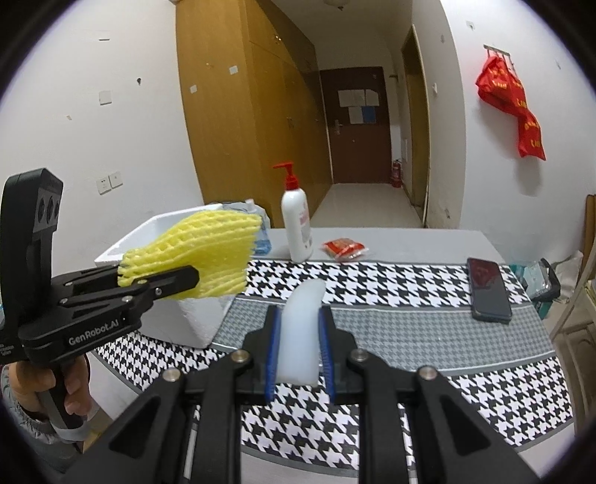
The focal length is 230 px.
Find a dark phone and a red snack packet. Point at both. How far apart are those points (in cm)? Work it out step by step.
Dark phone: at (491, 305), depth: about 25.6 cm
Red snack packet: at (342, 249), depth: about 44.6 cm
Difference in the image plane: about 23.5 cm
Depth difference = 44.6 - 25.6 = 19.0 cm
Straight-line distance = sqrt(difference in the image plane^2 + depth difference^2) = sqrt(23.5^2 + 19.0^2) = 30.2 cm
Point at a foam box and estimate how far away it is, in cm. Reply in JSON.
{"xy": [189, 321], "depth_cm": 26.2}
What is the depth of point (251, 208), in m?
0.475
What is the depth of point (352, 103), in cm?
303.1
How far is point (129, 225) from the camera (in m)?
1.067
